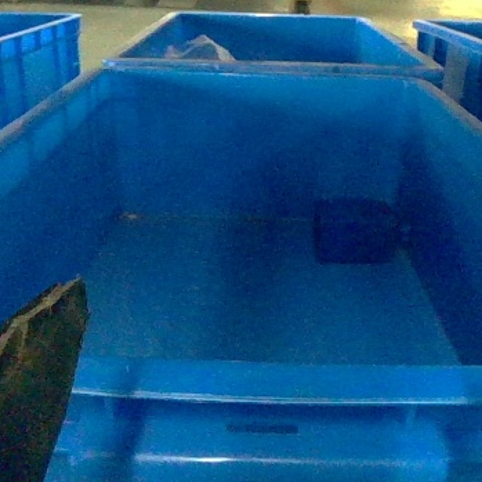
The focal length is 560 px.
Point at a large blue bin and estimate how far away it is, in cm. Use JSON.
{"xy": [276, 43], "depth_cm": 98.6}
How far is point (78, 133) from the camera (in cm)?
45.6
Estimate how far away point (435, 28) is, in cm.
87.2
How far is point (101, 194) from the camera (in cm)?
52.4
